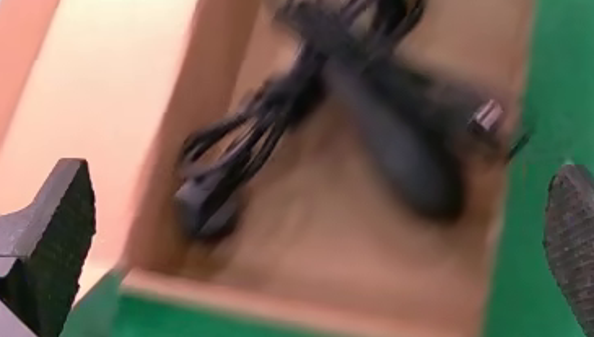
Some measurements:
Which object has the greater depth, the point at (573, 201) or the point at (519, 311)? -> The point at (519, 311)
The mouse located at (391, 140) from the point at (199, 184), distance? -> 112 mm
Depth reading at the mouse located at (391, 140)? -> 357 mm
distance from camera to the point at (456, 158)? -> 365 mm
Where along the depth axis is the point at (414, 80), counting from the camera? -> 359 mm
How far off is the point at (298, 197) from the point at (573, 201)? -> 266 mm
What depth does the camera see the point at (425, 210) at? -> 359 mm
